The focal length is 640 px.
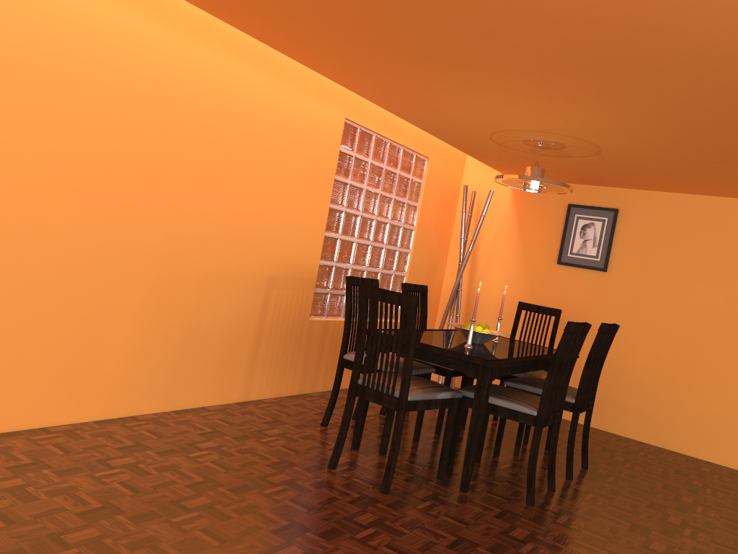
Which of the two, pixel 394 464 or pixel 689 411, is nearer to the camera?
pixel 394 464

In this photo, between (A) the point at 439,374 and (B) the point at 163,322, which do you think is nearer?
(B) the point at 163,322

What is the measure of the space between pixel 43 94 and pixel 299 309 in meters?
1.86

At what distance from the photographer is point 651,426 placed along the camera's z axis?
14.3 ft

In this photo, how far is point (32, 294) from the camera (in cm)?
247

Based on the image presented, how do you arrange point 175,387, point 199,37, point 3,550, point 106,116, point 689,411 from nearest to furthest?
1. point 3,550
2. point 106,116
3. point 199,37
4. point 175,387
5. point 689,411

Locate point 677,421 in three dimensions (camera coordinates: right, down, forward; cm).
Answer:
(206, 96, 426)

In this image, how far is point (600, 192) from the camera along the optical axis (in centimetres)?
464

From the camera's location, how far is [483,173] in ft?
16.9

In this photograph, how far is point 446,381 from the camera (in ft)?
11.8

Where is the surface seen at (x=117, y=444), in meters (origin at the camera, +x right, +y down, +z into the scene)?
(-1.01, 0.67, 2.56)

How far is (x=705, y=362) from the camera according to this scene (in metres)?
4.19

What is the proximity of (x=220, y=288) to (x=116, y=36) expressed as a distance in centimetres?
127

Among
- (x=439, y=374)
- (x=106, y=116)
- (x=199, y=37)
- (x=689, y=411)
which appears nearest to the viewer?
(x=106, y=116)

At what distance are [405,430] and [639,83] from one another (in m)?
2.14

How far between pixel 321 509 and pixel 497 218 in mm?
3292

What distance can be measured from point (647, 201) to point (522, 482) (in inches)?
95.2

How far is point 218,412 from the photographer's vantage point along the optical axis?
325 cm

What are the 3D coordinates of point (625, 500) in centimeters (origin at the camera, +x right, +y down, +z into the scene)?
(121, 106, 303)

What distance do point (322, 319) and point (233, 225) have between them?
103 cm

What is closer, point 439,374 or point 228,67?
point 228,67

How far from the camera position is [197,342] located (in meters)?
3.20

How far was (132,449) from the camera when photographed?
2.53 metres
